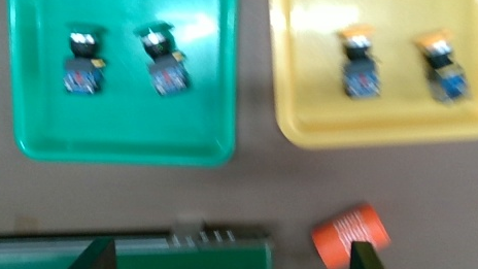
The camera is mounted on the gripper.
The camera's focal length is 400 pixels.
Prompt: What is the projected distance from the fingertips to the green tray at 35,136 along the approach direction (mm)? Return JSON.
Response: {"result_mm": 306}

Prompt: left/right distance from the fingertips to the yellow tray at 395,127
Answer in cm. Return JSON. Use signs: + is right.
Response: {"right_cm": 16.7}

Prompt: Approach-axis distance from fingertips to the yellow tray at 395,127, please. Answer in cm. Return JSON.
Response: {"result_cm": 30.0}

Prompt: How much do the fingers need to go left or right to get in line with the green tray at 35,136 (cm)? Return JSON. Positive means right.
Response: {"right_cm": -25.5}

